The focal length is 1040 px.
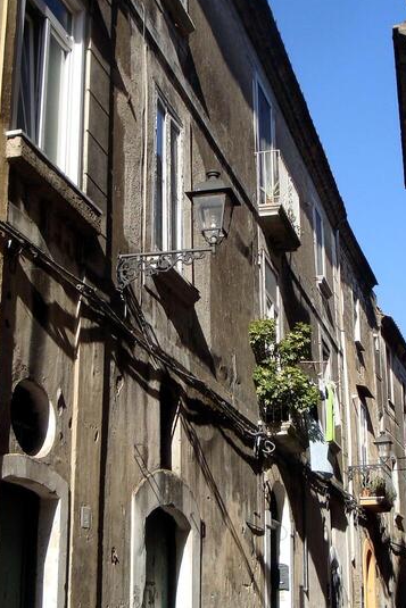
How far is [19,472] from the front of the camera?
21.3 ft

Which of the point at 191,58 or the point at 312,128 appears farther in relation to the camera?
the point at 312,128

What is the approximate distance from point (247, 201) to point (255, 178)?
2.55ft

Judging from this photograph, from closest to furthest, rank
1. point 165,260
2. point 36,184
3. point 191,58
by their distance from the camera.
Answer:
point 36,184 < point 165,260 < point 191,58

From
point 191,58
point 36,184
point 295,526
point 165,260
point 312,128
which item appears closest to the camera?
point 36,184

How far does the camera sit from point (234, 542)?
1157 centimetres

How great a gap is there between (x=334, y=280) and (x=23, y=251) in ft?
53.9

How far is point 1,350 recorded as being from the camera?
6.48 metres

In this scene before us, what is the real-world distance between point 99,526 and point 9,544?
1135 millimetres

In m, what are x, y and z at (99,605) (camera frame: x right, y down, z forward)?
(-0.77, 2.23, 7.63)

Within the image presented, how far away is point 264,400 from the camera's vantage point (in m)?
13.7

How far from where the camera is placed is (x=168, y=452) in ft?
31.9

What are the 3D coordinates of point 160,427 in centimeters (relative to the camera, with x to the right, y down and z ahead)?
(-39, 114, 949)

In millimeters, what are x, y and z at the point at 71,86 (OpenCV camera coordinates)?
(-1068, -1758, 8371)

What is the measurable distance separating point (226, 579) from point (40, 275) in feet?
17.3

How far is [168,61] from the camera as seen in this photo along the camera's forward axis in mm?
10876

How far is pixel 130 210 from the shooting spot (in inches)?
364

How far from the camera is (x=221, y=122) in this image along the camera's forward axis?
43.3 ft

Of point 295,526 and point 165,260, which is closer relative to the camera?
point 165,260

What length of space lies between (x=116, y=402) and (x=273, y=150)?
25.9 feet

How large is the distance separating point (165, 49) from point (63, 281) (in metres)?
4.23

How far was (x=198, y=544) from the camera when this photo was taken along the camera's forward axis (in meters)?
10.0
